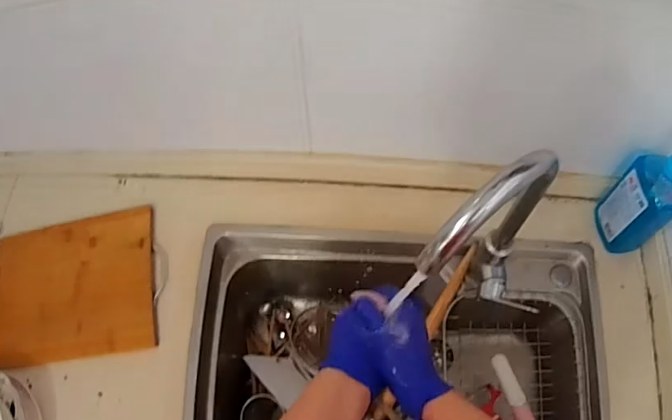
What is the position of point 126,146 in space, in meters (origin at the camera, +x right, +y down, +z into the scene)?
(-0.357, -0.110, 0.793)

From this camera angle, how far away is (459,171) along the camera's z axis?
76.0cm

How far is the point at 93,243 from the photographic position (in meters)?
0.747

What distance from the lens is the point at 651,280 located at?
686 millimetres

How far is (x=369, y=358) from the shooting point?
0.470 metres

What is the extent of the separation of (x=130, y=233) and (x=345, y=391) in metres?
0.482

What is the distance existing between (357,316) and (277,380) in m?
0.347

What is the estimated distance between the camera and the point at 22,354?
67.8 cm

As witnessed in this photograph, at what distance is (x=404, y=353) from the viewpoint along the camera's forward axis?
1.538ft

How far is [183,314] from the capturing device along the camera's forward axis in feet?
2.338

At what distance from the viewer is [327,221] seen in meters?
0.769

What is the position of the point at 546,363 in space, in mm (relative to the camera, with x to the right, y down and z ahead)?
(340, 251, 741)

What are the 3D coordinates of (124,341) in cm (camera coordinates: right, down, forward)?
(-32.3, 18.5, 68.4)

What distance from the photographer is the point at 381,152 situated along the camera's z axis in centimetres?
76.3
